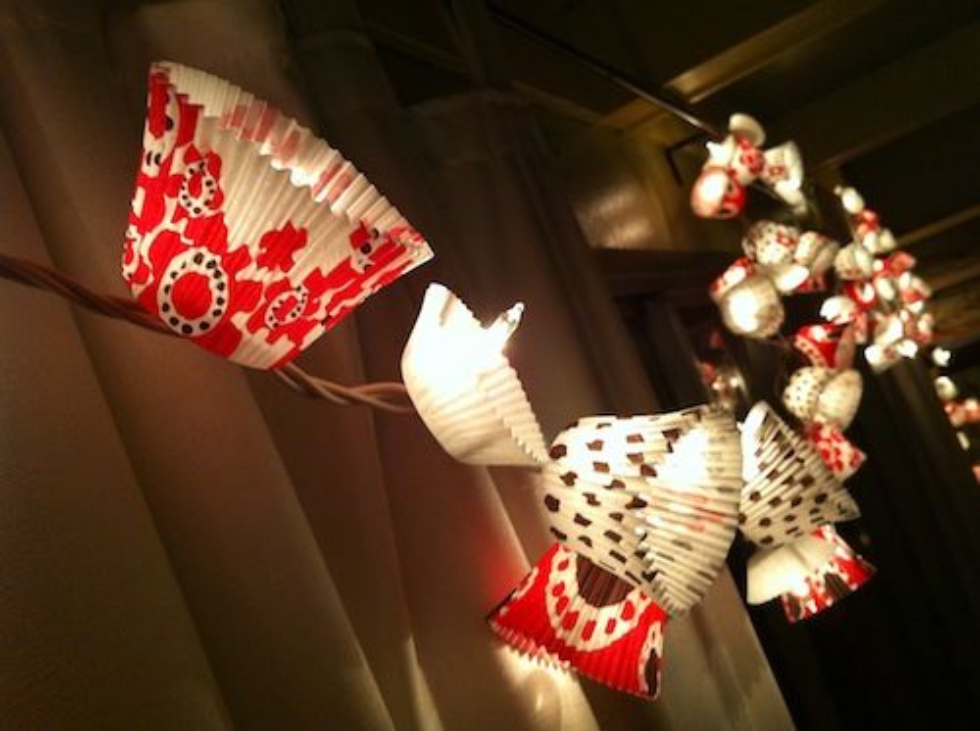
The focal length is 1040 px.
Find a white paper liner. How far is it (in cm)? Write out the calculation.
Location: (253, 224)
Edge pixels: (147, 118), (343, 314)
Span in pixels = √((343 − 147)² + (314 − 118)²) = 277 px
Actual span ≈ 5.7 cm
Depth = focal length × actual span ÷ span in pixels = 1040 × 5.7 ÷ 277 = 21.4 cm
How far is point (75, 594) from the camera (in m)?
0.215
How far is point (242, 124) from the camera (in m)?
0.211
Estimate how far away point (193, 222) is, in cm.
21.3
